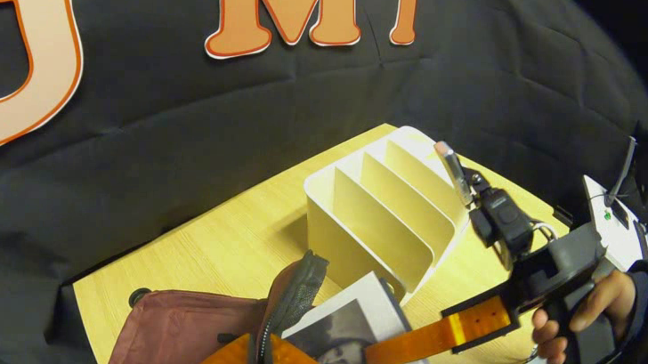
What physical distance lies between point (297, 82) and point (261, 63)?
11.2 centimetres

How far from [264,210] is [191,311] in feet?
1.15

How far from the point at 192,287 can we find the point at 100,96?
41.6 cm

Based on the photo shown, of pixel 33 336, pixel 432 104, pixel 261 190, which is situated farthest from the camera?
pixel 432 104

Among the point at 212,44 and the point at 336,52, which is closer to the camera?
the point at 212,44

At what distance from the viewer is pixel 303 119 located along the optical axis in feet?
2.13

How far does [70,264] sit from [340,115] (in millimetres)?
759

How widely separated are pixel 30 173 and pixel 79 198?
10.4 centimetres

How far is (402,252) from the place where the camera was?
464 mm

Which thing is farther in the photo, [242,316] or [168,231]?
[168,231]

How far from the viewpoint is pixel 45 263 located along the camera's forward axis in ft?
1.06

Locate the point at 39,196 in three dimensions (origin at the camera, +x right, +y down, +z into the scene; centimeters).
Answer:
(-42.4, 0.3, 27.1)

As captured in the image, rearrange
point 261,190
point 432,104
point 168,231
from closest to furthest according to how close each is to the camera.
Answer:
1. point 168,231
2. point 261,190
3. point 432,104

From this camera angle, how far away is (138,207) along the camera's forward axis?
1.453ft

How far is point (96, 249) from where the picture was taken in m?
0.41

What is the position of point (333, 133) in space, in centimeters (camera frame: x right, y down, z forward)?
(3.0, -15.1, 78.5)

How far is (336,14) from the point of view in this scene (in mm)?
483

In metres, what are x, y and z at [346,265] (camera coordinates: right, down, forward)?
(0.041, 0.152, 0.448)

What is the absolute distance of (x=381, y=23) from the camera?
600 mm

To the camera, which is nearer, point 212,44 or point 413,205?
point 212,44

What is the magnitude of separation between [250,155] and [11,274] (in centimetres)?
58.3

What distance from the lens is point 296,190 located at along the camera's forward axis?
0.70 meters

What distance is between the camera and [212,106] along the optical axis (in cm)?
43.6
